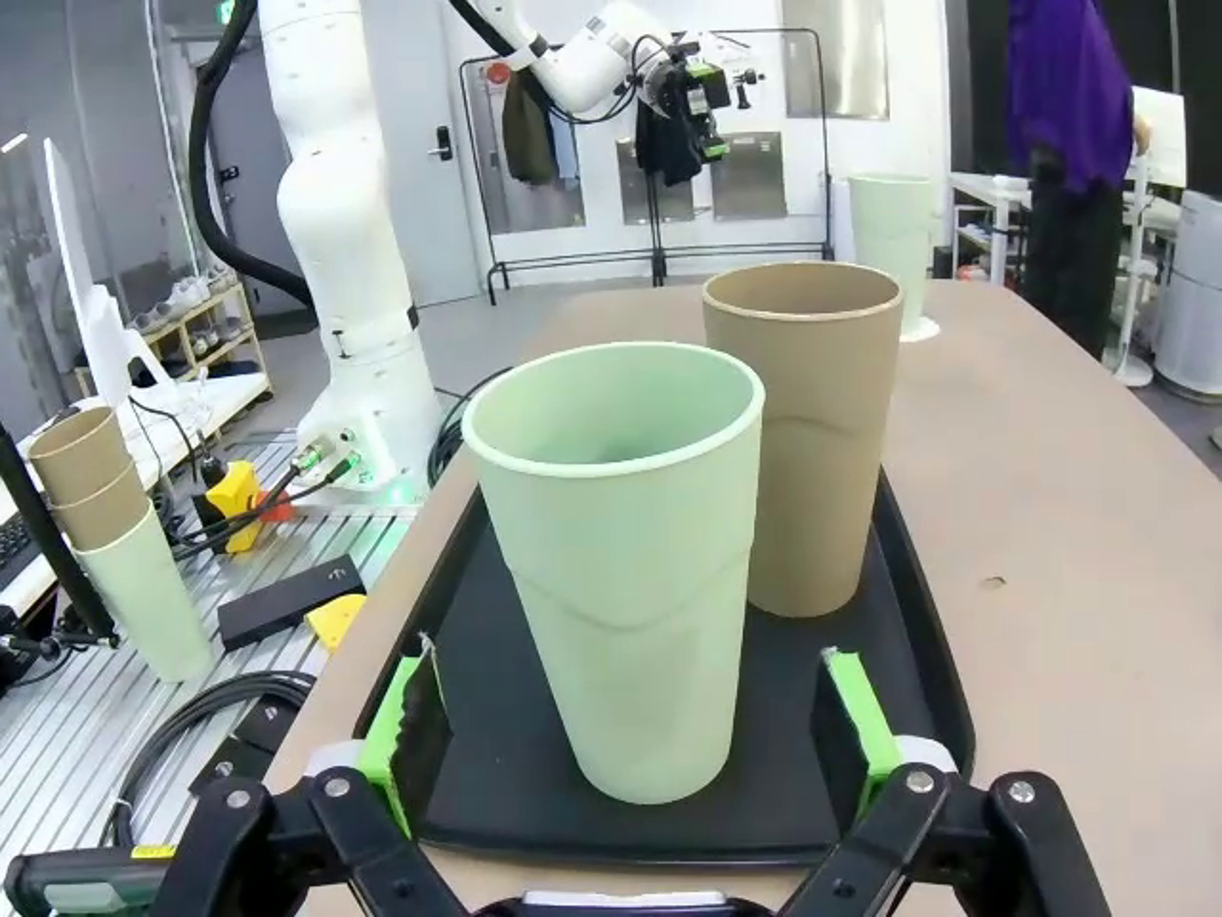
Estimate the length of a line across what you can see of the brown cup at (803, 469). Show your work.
Real size ≈ 17.0 cm
Opposite edges: (803, 262), (803, 616)
Size in pixels = 616 - 262 = 354 px
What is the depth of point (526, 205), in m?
3.75
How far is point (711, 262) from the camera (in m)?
3.93
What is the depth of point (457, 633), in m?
0.35
